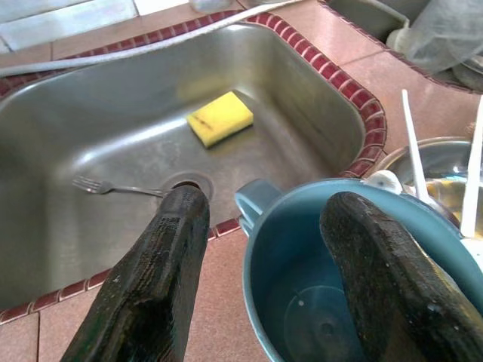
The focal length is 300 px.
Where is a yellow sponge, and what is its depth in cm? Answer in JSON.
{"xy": [225, 116], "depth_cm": 49.6}
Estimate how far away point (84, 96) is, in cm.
43.0
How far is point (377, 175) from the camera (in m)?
0.118
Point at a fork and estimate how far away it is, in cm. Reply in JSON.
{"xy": [93, 186], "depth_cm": 46.9}
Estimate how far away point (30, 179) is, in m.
0.405
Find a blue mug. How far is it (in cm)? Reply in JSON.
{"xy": [300, 320], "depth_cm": 17.6}
